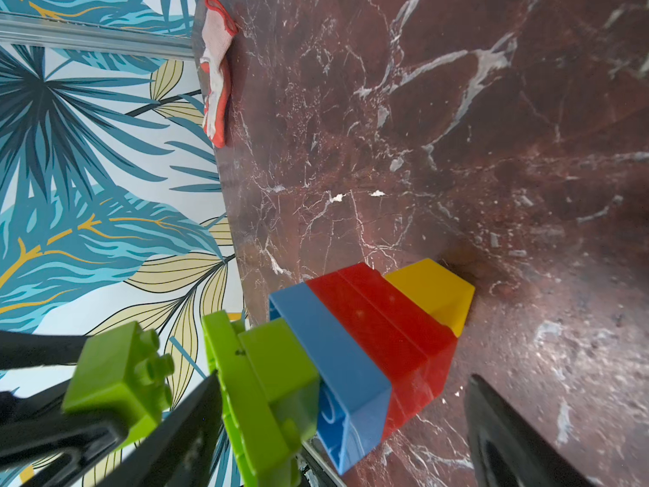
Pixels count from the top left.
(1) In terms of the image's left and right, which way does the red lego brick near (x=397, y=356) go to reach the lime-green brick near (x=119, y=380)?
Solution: left
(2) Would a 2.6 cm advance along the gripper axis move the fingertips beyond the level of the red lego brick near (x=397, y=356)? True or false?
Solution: true
